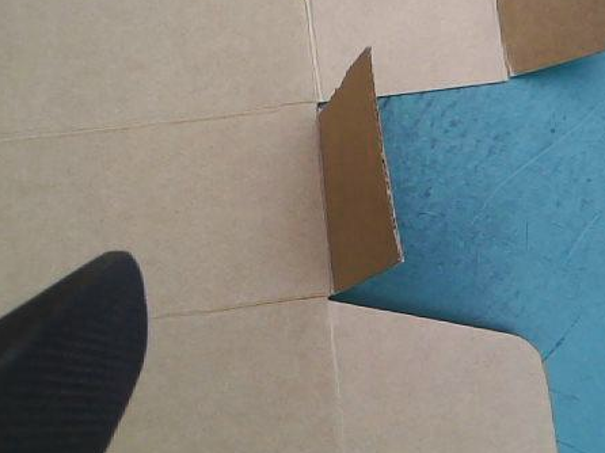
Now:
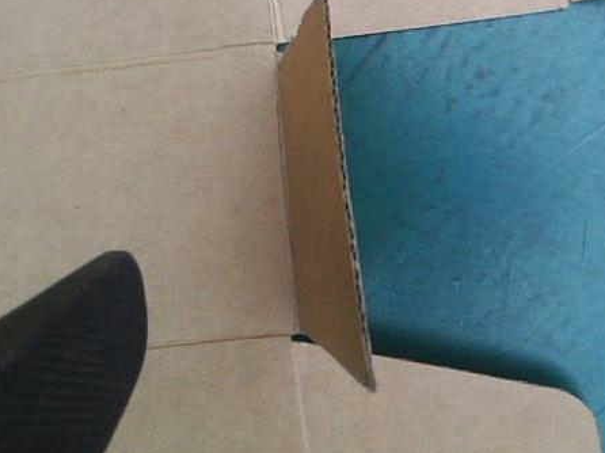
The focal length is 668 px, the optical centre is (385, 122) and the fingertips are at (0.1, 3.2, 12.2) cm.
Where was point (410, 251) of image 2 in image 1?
[408, 244]
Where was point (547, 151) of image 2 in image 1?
[499, 173]
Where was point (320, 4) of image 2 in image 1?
[365, 58]
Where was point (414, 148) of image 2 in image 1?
[410, 172]
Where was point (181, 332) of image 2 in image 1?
[249, 297]
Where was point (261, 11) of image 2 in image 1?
[307, 82]
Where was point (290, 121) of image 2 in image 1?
[332, 144]
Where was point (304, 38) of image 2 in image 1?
[348, 84]
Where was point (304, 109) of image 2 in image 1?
[345, 127]
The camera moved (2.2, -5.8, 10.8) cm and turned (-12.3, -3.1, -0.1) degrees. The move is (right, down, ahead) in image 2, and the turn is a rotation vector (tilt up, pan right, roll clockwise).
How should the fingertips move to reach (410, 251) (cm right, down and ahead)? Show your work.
Same point in image 1: (408, 244)
Lens distortion: small
With the camera's turn undone = (408, 244) rotated by (12.3, 3.1, 0.1) degrees = (444, 99)
Disparity in y = 99 - 251 = -152 px
Pixels from centre = 99 - 122 = -23 px
Depth = (focal length × move down - pixels from centre × move ahead) / disparity = (668 × (-5.8) - (-23) × 10.8) / (-152) = (-3874.4 - (-248.4)) / (-152) = -3626 / (-152) = 23.9 cm
Right of the camera = (x - centre x) × depth / focal length = (410 - 385) × 23.9 / 668 = 0.9 cm
Down from the camera = (y - centre y) × depth / focal length = (251 - 122) × 23.9 / 668 = 4.6 cm
From the fingertips = (right, down, depth) - fingertips = (0.9, 4.6, 23.9) - (0.1, 3.2, 12.2) = (0.8, 1.4, 11.7) cm
Would the fingertips close on that exact spot? no
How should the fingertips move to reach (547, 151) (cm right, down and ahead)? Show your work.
Same point in image 1: (499, 173)
Lens distortion: small
With the camera's turn undone = (499, 173) rotated by (12.3, 3.1, 0.1) degrees = (538, 29)
Disparity in y = 29 - 151 = -122 px
Pixels from centre = 29 - 122 = -93 px
Depth = (focal length × move down - pixels from centre × move ahead) / disparity = (668 × (-5.8) - (-93) × 10.8) / (-122) = (-3874.4 - (-1004.4)) / (-122) = -2870 / (-122) = 23.5 cm
Right of the camera = (x - centre x) × depth / focal length = (547 - 385) × 23.5 / 668 = 5.7 cm
Down from the camera = (y - centre y) × depth / focal length = (151 - 122) × 23.5 / 668 = 1.0 cm
From the fingertips = (right, down, depth) - fingertips = (5.7, 1.0, 23.5) - (0.1, 3.2, 12.2) = (5.6, -2.2, 11.3) cm
Would the fingertips close on that exact spot? no
